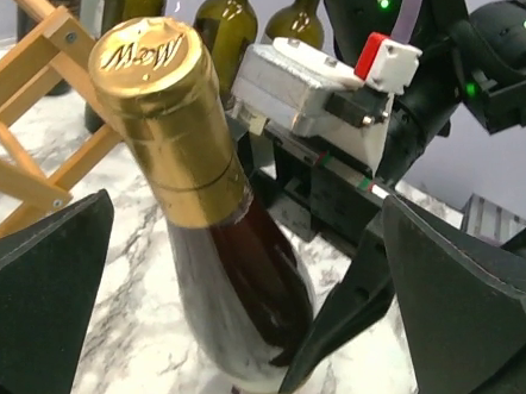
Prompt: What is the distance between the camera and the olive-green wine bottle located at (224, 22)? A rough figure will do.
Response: 516 mm

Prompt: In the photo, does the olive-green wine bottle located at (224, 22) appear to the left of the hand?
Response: Yep

